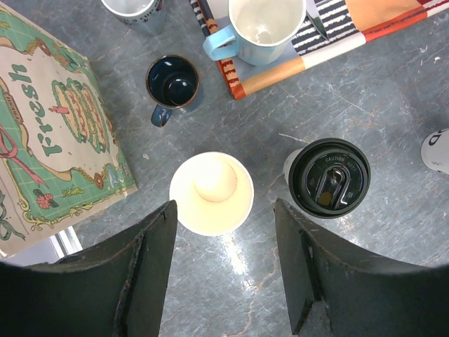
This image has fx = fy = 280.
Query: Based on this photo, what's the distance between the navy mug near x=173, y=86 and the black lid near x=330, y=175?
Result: roughly 244 millimeters
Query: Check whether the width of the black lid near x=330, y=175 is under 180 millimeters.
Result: yes
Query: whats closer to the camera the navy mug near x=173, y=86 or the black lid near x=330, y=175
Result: the black lid
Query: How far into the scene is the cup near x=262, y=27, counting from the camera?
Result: roughly 385 millimeters
